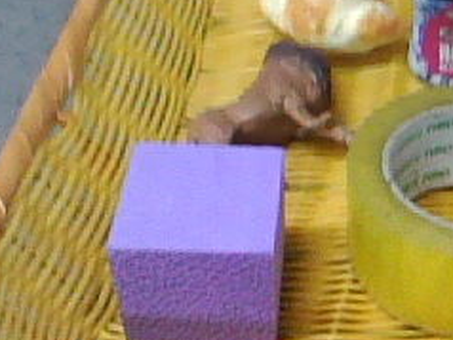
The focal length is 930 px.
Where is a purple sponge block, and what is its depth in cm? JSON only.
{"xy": [196, 234], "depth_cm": 33.6}
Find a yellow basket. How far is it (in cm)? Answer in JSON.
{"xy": [168, 35], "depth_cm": 50.1}
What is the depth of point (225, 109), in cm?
45.4
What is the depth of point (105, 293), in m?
0.39
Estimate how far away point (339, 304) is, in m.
0.39
